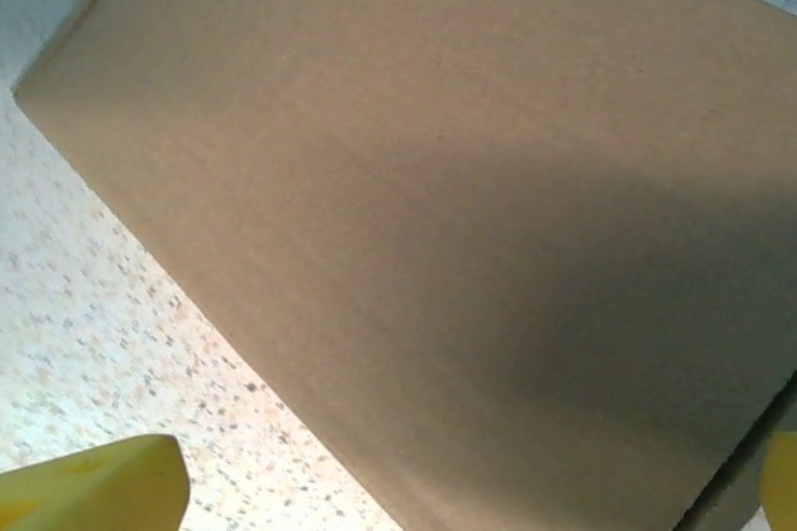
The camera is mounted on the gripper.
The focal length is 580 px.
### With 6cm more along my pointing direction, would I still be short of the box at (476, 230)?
yep

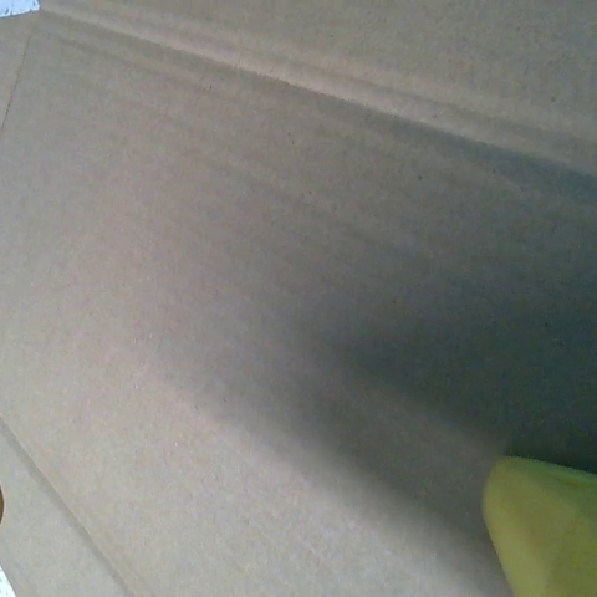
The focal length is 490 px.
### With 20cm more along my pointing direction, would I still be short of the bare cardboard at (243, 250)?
nope

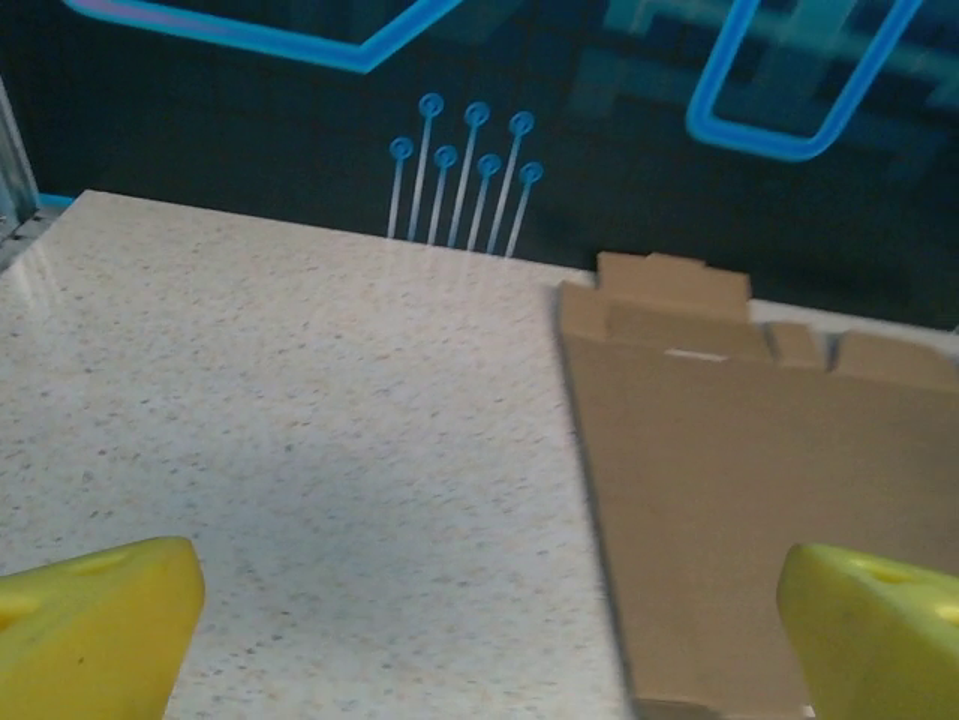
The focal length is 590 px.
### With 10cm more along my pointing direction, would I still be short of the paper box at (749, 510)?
yep

